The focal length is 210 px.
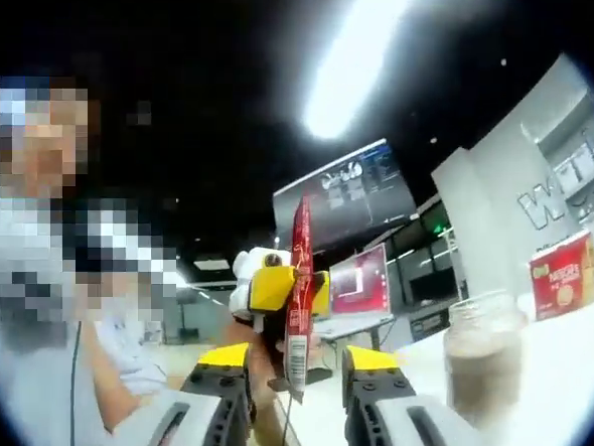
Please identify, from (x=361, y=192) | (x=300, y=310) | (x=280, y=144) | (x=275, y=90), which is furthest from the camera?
(x=280, y=144)

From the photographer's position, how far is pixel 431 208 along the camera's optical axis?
3.33m

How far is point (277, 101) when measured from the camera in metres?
1.81

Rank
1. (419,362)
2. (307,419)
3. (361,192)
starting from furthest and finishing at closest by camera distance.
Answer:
(361,192) → (419,362) → (307,419)

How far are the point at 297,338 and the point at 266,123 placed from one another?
2.24 meters

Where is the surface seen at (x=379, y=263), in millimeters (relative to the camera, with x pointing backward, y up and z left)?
(-675, -132, -278)

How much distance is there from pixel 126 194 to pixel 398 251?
5.14 m

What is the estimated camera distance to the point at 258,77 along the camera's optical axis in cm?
155.2

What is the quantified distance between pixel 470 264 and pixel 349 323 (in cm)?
241.1

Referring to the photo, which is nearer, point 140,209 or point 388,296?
point 388,296

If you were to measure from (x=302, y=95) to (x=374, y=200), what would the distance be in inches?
61.47

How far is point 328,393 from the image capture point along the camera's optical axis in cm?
33.3

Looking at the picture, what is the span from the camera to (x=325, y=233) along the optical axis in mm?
828

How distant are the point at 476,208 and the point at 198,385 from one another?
293.1cm

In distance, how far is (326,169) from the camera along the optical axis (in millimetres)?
892

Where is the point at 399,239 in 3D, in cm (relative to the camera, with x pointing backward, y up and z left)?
(-415.6, -30.2, -217.1)

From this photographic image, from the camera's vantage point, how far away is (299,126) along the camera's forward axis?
6.880 ft

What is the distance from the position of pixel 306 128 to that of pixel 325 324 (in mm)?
1991

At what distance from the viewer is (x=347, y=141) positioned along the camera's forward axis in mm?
2310

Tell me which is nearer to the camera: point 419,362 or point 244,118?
point 419,362

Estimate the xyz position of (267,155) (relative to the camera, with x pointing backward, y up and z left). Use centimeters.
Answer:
(-241.7, 80.3, 34.8)

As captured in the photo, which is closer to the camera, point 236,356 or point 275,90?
point 236,356

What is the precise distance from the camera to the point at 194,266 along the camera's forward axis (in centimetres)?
461.0
